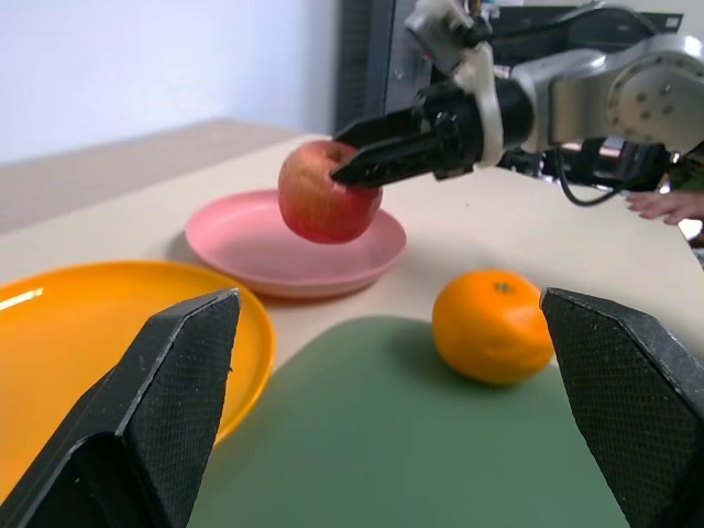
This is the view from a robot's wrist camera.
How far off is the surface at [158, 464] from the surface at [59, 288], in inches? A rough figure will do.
11

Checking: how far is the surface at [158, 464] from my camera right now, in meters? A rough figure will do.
0.06

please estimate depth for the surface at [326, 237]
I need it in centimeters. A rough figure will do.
30

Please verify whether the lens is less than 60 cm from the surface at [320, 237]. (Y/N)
Y.

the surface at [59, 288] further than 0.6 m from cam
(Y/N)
N.

